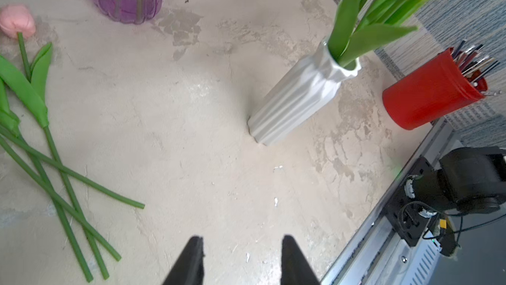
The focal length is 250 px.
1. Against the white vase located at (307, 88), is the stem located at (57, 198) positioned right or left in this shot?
left
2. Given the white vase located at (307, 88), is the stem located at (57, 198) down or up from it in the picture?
down
